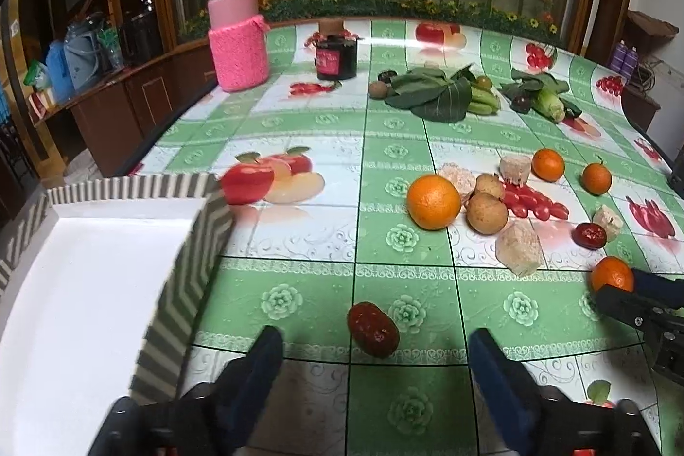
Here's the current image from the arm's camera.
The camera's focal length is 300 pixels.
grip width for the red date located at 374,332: 1.9 centimetres
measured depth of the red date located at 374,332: 13.1 centimetres
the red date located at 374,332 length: 2.8 centimetres
